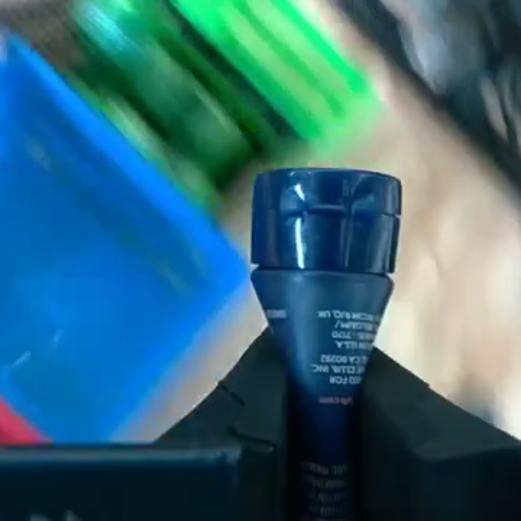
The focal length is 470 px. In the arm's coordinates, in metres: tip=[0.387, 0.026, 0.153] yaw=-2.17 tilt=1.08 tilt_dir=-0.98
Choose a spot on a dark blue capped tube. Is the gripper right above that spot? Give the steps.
Dark blue capped tube: pixel (323, 290)
Spot straight below the gripper: (111, 459)
Gap right in the picture: about -0.021 m, ignoring height (the point only appears right of the landing spot because of the viewpoint)
Gap up in the picture: about -0.007 m, ignoring height (the point only appears above the landing spot because of the viewpoint)
Picture right, in the arm's axes = (cos(yaw), sin(yaw)) = (cos(-2.17), sin(-2.17)) = (-0.564, -0.826)
Picture up, in the arm's axes = (-sin(yaw), cos(yaw)) = (0.826, -0.564)
Move = gap right * picture right + gap up * picture up = -0.021 * (-0.564, -0.826) + (-0.007) * (0.826, -0.564) = (0.006, 0.021) m
New position = tip + move = (0.387, 0.026) + (0.006, 0.021) = (0.393, 0.047) m
Length of the move = sqrt(0.006^2 + 0.021^2) = 0.022 m
Lined up (within 0.02 m)? 0.022 >= 0.02, so no
